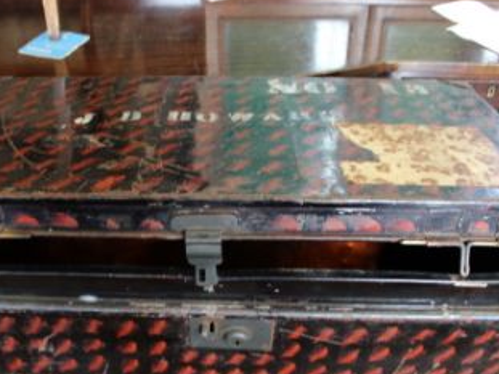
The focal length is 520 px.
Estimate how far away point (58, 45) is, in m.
1.261
